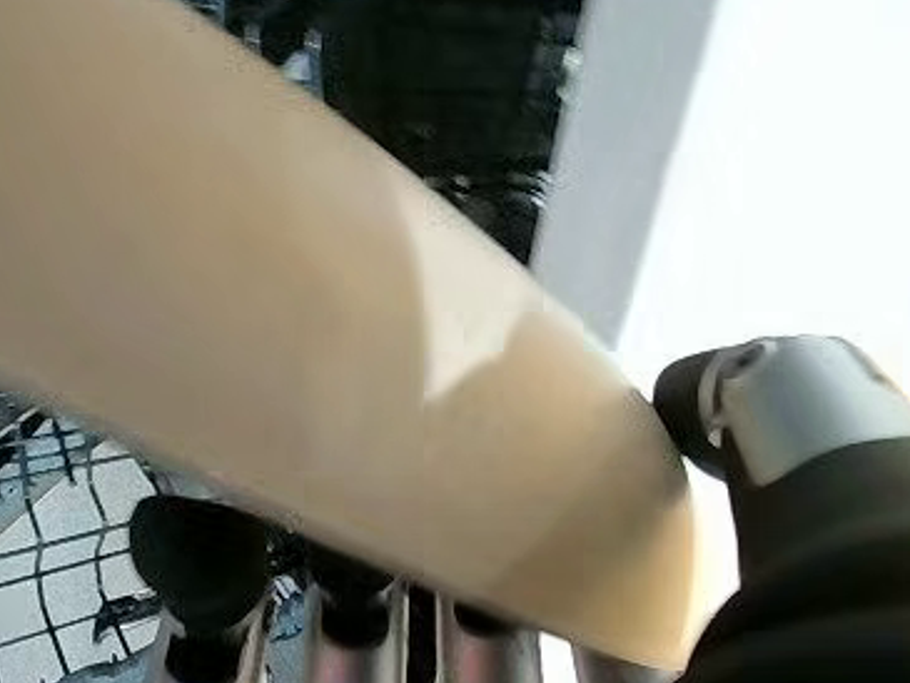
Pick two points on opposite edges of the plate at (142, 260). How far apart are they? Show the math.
Physical size ≈ 3.6 cm
Edge pixels: (55, 409), (260, 61)
Size in the image = √((260 - 55)² + (409 - 61)²) = 404 px
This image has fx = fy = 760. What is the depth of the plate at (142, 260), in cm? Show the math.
Distance = focal length · physical size / size in the image = 760 · 3.6 / 404 = 6.8 cm
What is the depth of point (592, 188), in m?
0.208
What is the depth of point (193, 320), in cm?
6.5
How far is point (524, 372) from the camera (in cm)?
8.0
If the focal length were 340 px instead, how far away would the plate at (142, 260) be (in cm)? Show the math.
Distance = focal length · physical size / size in the image = 340 · 3.6 / 404 = 3.0 cm
